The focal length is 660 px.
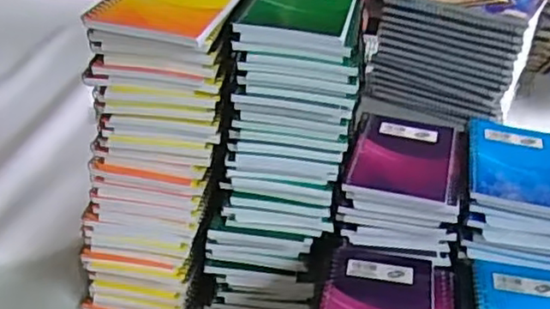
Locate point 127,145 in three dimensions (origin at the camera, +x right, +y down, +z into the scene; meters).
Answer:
(-0.115, -0.007, 0.520)

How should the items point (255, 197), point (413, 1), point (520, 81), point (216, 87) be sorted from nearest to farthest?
point (216, 87)
point (255, 197)
point (413, 1)
point (520, 81)

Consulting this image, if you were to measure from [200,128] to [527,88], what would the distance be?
75.4 cm

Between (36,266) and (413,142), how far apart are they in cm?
38.3

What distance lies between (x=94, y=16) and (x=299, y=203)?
211 millimetres

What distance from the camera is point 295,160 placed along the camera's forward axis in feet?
1.691

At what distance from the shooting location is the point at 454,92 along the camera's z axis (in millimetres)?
979

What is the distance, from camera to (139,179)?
0.532m

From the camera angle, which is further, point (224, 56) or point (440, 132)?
point (440, 132)

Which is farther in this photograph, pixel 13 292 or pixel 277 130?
pixel 13 292

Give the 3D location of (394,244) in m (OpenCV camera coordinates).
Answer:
(0.098, 0.074, 0.538)

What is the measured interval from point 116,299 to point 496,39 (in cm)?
61.8

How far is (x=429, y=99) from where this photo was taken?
1007 mm

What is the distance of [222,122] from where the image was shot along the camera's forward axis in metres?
0.507

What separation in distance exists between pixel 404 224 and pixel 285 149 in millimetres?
113

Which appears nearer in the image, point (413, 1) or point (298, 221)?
point (298, 221)

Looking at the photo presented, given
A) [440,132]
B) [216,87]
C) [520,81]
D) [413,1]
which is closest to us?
[216,87]

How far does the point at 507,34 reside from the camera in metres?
0.893

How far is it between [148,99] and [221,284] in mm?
184

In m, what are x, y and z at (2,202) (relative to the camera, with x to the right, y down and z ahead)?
(-0.310, 0.055, 0.759)

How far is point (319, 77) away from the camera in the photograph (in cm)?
48.3

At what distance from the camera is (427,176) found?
0.525m

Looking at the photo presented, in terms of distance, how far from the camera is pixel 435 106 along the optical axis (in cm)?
101.0
